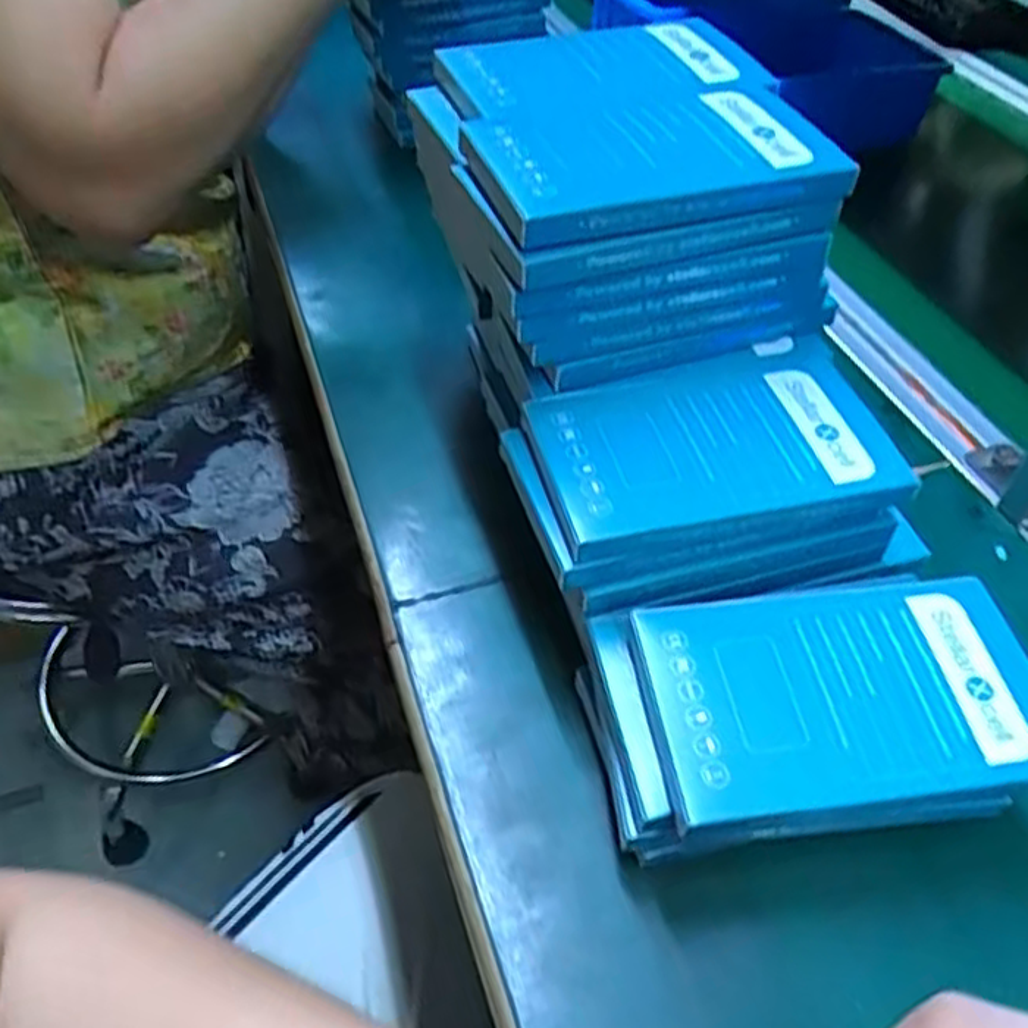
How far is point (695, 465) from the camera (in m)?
0.33
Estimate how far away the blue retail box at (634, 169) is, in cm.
33.8
